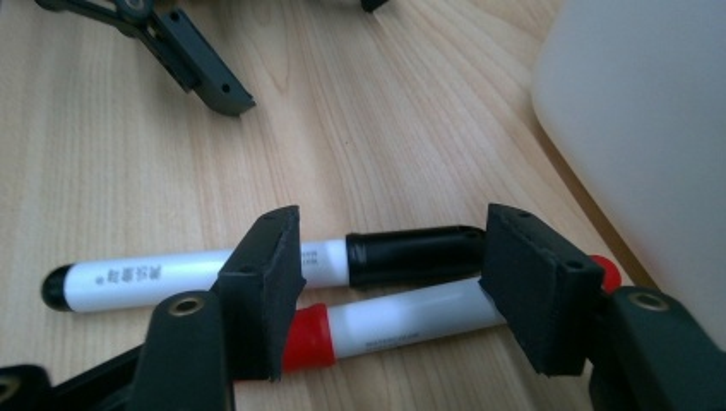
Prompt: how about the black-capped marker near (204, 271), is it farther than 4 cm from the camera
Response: yes

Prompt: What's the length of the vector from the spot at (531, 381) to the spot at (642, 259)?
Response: 5.3 cm

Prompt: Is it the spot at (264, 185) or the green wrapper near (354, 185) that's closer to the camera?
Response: This image doesn't seem to have a green wrapper in it.

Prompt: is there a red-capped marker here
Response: yes

